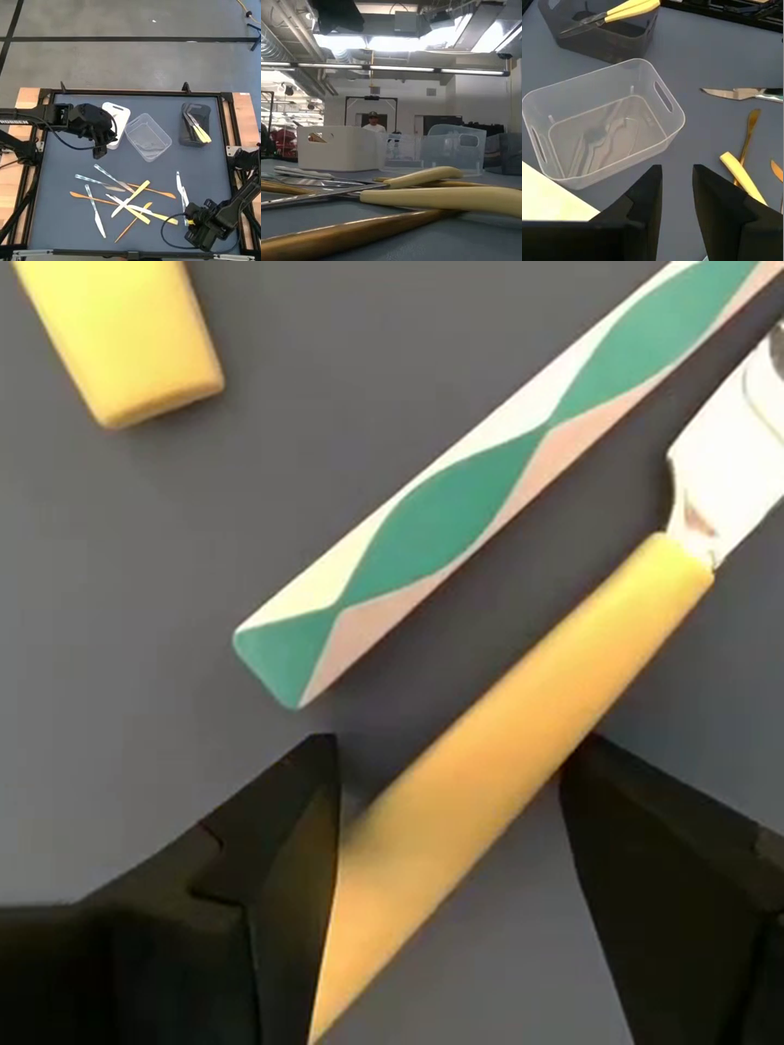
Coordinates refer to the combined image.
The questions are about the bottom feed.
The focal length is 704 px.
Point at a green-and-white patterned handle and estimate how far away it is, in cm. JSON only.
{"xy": [511, 480], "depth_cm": 8.5}
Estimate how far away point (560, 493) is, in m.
0.092
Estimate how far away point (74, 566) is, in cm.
10.5
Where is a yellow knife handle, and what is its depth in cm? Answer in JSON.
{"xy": [543, 717], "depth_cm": 9.1}
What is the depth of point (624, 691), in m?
0.098
